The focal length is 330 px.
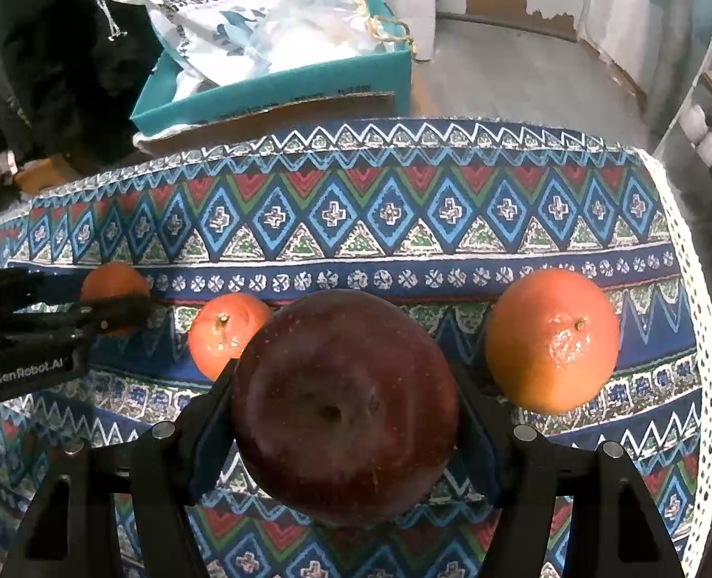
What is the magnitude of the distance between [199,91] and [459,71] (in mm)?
815

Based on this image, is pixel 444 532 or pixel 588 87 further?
pixel 588 87

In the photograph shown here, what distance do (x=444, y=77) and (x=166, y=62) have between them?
77.3cm

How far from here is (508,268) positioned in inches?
6.89

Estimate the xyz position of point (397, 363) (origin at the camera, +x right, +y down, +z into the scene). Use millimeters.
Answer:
(10, 17, 75)

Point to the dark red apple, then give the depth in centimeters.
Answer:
(342, 401), 7.4 centimeters

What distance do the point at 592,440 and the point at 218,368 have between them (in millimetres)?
192

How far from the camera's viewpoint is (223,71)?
0.330 meters

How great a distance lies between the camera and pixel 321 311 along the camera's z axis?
0.086 metres

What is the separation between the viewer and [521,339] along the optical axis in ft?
0.394

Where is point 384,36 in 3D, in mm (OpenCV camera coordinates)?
(33, -271, 279)

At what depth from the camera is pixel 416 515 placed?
133 mm

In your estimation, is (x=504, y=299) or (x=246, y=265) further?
(x=246, y=265)

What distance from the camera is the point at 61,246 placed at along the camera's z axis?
20.1 cm

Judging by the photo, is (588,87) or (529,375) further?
(588,87)

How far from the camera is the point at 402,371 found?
0.245ft

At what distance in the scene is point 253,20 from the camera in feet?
1.051

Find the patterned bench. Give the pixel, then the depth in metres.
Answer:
[411,193], 0.190 metres

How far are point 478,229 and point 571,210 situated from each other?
6.8 centimetres
